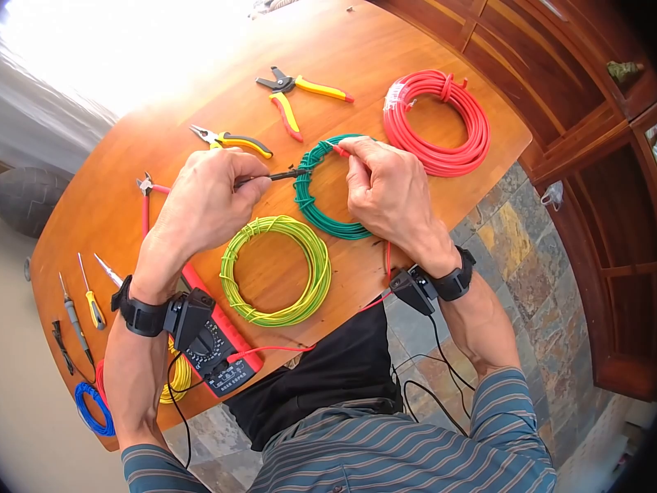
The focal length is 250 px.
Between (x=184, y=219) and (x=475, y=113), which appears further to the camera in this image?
(x=475, y=113)

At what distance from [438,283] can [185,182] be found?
266 mm

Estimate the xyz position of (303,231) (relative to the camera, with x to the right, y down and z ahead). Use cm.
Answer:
(-3.1, -1.9, 30.5)

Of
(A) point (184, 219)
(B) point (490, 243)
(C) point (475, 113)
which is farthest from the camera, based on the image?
(B) point (490, 243)

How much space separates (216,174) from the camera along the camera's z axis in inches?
7.31

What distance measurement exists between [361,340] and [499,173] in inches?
15.97

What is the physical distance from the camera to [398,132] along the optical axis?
1.000 ft

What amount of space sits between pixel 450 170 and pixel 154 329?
400mm

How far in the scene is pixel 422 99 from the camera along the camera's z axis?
33.6 centimetres

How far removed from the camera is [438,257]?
237 millimetres

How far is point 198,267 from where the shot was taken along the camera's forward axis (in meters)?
0.317

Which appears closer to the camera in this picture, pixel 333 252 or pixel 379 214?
pixel 379 214

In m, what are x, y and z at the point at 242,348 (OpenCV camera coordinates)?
(-0.102, 0.124, 0.275)

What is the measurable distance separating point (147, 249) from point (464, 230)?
117.9 centimetres

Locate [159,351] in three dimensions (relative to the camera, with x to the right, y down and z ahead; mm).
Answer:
(-172, 110, 200)

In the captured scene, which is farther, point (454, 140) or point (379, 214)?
point (454, 140)

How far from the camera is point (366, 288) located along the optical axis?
311mm

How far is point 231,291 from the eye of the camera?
0.295 meters

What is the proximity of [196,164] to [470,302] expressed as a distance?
12.27 inches

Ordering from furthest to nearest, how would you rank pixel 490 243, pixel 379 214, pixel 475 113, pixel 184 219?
pixel 490 243
pixel 475 113
pixel 379 214
pixel 184 219

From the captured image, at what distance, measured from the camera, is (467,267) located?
9.69 inches

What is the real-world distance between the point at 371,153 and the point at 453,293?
0.173 m

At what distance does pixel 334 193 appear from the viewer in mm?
328
